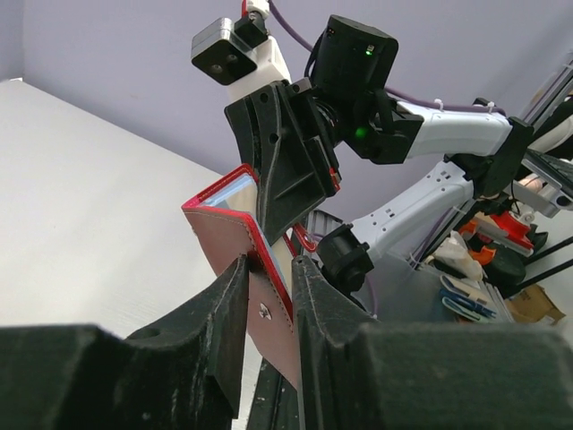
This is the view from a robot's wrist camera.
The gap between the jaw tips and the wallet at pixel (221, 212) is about 32 mm.
